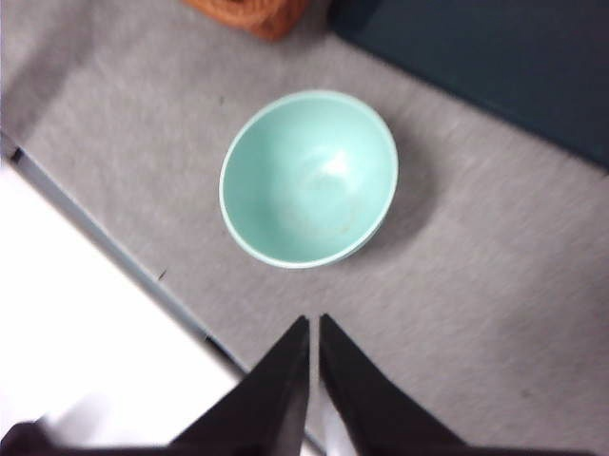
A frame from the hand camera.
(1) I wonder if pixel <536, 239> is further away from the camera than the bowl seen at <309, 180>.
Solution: No.
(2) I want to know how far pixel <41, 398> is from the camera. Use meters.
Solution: Somewhere near 0.347 meters.
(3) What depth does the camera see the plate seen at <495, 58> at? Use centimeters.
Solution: 31.9 centimeters or so.
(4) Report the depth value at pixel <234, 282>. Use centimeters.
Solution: Depth: 33.1 centimeters.
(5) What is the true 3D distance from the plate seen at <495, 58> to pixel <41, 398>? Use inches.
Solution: It comes to 17.4 inches.
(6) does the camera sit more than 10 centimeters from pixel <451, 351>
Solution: Yes.
